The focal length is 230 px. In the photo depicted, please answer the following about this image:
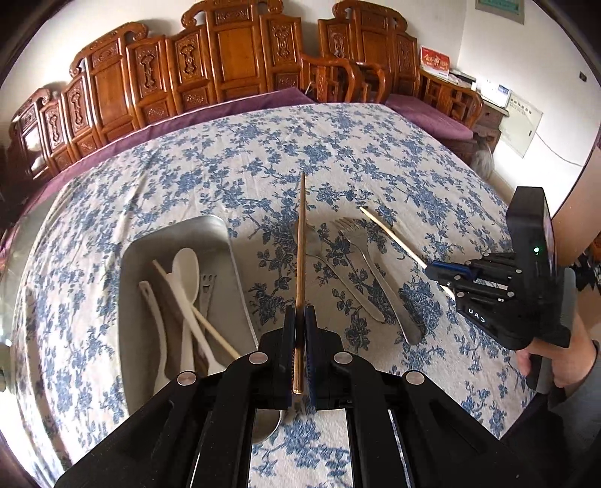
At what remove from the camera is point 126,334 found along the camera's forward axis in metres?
0.154

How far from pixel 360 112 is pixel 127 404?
28.67 inches

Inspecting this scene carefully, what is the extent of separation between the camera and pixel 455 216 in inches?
11.95

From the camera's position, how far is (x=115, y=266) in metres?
0.245

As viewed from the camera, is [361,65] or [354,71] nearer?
[354,71]

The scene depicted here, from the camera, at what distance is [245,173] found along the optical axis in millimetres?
349

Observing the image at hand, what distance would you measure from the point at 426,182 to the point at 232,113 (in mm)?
815

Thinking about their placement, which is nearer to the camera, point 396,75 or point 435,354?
point 435,354

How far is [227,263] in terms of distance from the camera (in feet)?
0.810

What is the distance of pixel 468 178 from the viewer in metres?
0.375

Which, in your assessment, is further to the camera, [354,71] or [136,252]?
[354,71]

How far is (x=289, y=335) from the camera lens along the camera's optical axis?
0.091m

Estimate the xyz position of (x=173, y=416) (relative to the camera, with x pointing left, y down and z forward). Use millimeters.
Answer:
(34, 43, 44)

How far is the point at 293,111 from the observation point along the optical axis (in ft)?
1.719

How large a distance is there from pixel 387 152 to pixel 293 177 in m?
0.211

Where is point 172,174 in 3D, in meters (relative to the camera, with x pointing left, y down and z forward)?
(0.236, -0.150, 0.361)

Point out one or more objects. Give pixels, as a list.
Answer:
- brown wooden chopstick (299, 240)
- metal tray (240, 285)

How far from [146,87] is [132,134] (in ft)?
0.861
